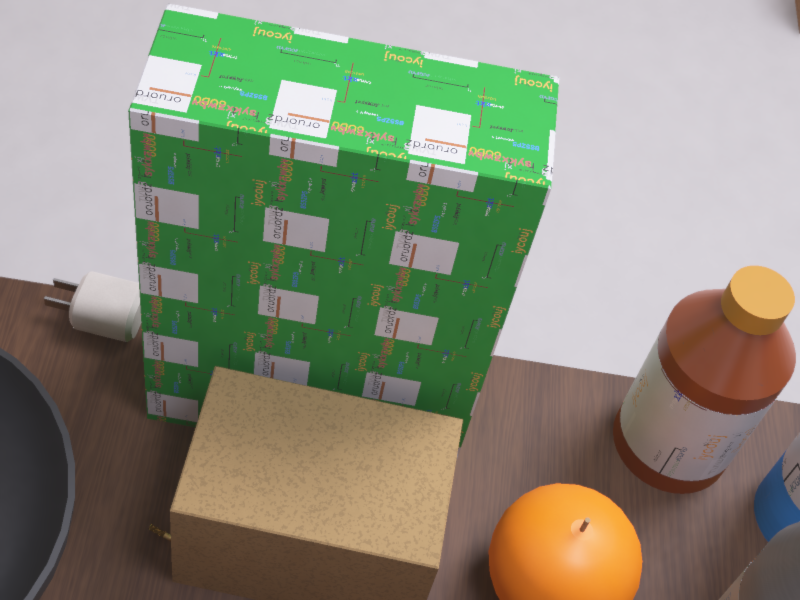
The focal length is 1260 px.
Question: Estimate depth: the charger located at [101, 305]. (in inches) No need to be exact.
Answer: Close to 26 inches.

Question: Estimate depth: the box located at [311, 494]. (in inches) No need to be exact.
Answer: Close to 22 inches.

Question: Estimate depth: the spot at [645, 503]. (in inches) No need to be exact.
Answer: Close to 26 inches.

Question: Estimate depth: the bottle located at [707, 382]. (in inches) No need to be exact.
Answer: Close to 23 inches.

